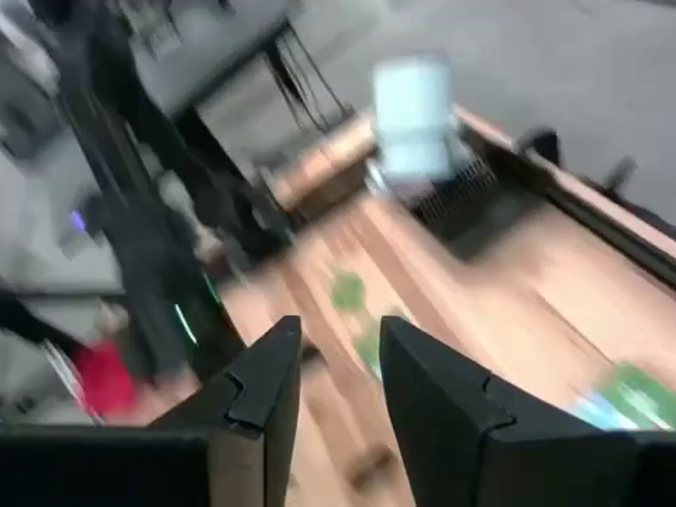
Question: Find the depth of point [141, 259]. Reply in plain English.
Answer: Its depth is about 38.9 centimetres.

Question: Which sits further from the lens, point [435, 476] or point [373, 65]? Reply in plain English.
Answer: My answer is point [373, 65].

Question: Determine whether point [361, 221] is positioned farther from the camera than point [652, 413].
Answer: Yes

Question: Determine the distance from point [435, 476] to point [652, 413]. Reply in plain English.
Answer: 43.6 centimetres

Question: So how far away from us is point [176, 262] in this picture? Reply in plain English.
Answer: 39.7 centimetres or so.

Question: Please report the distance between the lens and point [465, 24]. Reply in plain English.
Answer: The camera is 247.8 centimetres from point [465, 24].

